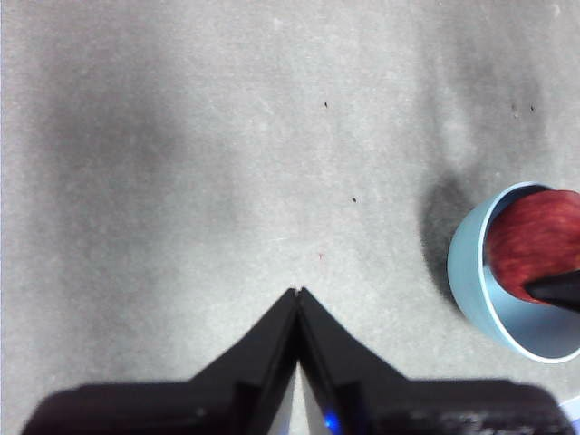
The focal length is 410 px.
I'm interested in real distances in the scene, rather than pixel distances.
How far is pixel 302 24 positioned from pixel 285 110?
0.233 ft

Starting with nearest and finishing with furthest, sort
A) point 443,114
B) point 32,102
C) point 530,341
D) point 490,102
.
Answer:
point 32,102 → point 530,341 → point 443,114 → point 490,102

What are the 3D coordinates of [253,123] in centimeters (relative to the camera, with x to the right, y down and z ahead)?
(-2.9, -6.4, 27.6)

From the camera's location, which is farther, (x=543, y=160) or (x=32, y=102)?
(x=543, y=160)

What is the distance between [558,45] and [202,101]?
1.207 ft

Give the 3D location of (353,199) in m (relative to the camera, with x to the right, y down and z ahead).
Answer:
(0.041, -0.013, 0.296)

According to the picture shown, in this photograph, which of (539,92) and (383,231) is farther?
(539,92)

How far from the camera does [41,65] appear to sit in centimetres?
23.4

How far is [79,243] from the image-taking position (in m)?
0.225

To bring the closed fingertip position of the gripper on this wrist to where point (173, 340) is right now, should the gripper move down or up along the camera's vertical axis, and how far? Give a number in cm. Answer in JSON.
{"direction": "down", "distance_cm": 4.0}

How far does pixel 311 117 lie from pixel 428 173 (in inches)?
4.12

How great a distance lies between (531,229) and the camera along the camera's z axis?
0.832 ft

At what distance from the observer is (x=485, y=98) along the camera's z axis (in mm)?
362

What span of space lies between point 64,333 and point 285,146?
17.1 centimetres

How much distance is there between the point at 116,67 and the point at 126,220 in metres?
0.094

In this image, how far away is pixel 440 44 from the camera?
1.158ft

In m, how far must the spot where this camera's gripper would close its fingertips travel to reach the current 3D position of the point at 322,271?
0.154

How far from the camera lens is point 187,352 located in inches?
9.27

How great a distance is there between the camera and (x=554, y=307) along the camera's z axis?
0.997 ft

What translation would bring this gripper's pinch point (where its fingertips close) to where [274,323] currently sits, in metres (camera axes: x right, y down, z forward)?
(-0.007, -0.003, -0.019)

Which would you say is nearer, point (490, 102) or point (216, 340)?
point (216, 340)

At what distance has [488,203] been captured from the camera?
269 mm

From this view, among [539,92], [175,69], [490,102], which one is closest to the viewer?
[175,69]

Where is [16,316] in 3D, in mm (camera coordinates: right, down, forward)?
(-142, 50, 209)

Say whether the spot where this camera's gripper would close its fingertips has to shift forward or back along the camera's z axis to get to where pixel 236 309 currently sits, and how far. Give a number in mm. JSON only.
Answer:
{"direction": "forward", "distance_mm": 127}

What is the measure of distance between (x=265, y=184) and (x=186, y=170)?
5.1cm

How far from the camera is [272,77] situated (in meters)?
0.288
